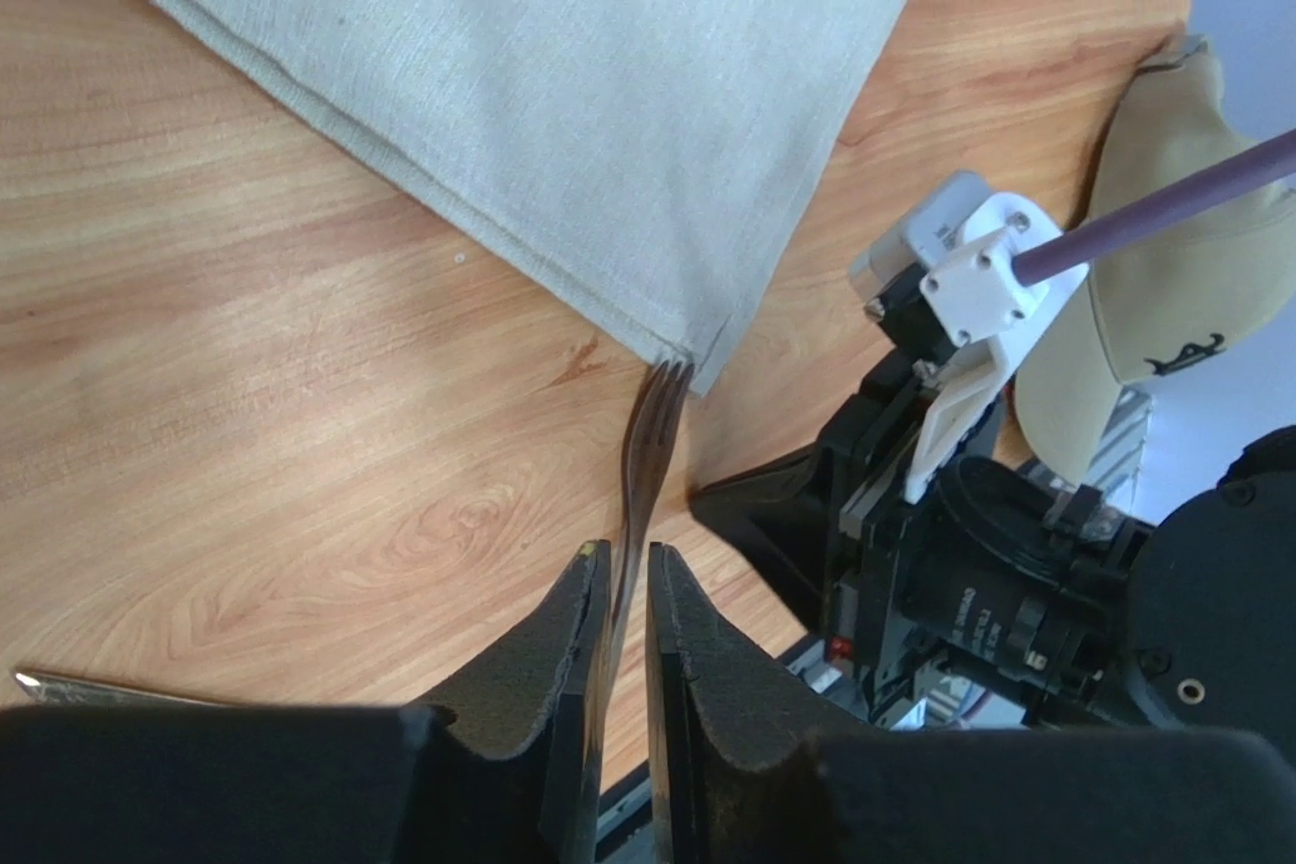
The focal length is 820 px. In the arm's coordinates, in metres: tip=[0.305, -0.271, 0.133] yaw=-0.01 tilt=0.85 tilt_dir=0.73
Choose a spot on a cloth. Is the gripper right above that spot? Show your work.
Cloth: pixel (606, 133)
Going straight down, the gripper lands at: (357, 413)
Error right in the picture ≈ 0.090 m
Error up in the picture ≈ 0.080 m
Picture right, in the arm's axes = (cos(yaw), sin(yaw)) = (cos(-0.01), sin(-0.01)) = (1.000, -0.010)
Picture up, in the arm's axes = (-sin(yaw), cos(yaw)) = (0.010, 1.000)
Move = error right × picture right + error up × picture up = 0.090 × (1.000, -0.010) + 0.080 × (0.010, 1.000) = (0.091, 0.079) m
Goal = tip + move = (0.305, -0.271) + (0.091, 0.079) = (0.396, -0.192) m
Length of the move = √(0.091² + 0.079²) = 0.121 m
Lined up (within 0.02 m)? 0.121 ≥ 0.02, so no
